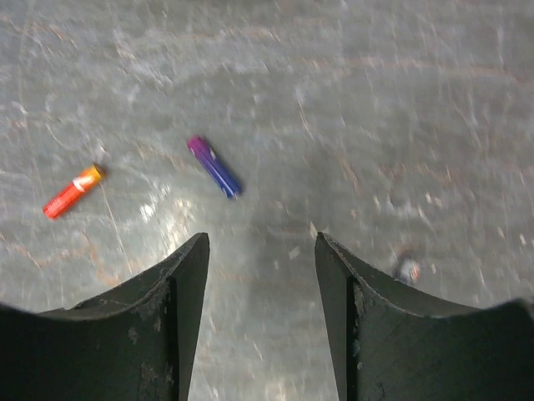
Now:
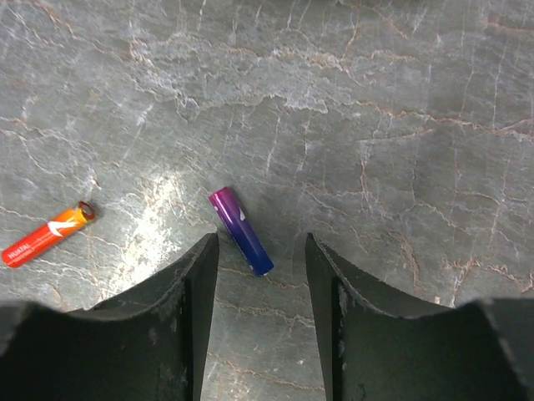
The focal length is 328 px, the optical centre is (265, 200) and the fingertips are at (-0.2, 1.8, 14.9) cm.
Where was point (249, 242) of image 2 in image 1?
[221, 172]
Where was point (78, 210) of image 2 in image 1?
[93, 168]
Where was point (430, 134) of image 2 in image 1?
[348, 73]
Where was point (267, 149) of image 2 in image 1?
[226, 105]
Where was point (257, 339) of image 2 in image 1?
[239, 249]
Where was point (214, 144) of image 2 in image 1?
[186, 107]
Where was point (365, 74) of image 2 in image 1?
[291, 36]
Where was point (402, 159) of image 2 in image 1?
[330, 95]
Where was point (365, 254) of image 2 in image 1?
[313, 172]
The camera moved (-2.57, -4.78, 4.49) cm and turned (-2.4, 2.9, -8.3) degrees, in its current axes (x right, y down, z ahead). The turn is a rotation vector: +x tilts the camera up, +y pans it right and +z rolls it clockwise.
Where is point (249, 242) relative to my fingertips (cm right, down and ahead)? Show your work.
Match in image 1: (221, 172)
Lens distortion: small
With the camera's turn undone = (221, 172) rotated by (2.4, -2.9, 8.3) degrees = (209, 151)
Disparity in y = 151 - 242 = -91 px
Pixels from centre = 151 - 200 = -49 px
Depth = (focal length * move down - pixels from centre * move ahead) / disparity = (328 * (-4.78) - (-49) * 4.49) / (-91) = (-1567.84 - (-220.01)) / (-91) = -1347.83 / (-91) = 14.8 cm
Right of the camera = (x - centre x) * depth / focal length = (249 - 265) * 14.8 / 328 = -0.7 cm
Down from the camera = (y - centre y) * depth / focal length = (242 - 200) * 14.8 / 328 = 1.9 cm
Offset = (right, down, depth) - fingertips = (-0.7, 1.9, 14.8) - (-0.2, 1.8, 14.9) = (-0.5, 0.1, -0.1) cm
Would closing now pinch that exact spot? yes
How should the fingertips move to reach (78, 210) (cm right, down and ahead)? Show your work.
Match in image 1: (93, 168)
Lens distortion: small
With the camera's turn undone = (93, 168) rotated by (2.4, -2.9, 8.3) degrees = (78, 126)
Disparity in y = 126 - 210 = -84 px
Pixels from centre = 126 - 200 = -74 px
Depth = (focal length * move down - pixels from centre * move ahead) / disparity = (328 * (-4.78) - (-74) * 4.49) / (-84) = (-1567.84 - (-332.26)) / (-84) = -1235.58 / (-84) = 14.7 cm
Right of the camera = (x - centre x) * depth / focal length = (78 - 265) * 14.7 / 328 = -8.4 cm
Down from the camera = (y - centre y) * depth / focal length = (210 - 200) * 14.7 / 328 = 0.4 cm
Offset = (right, down, depth) - fingertips = (-8.4, 0.4, 14.7) - (-0.2, 1.8, 14.9) = (-8.2, -1.4, -0.2) cm
Would closing now pinch that exact spot? no
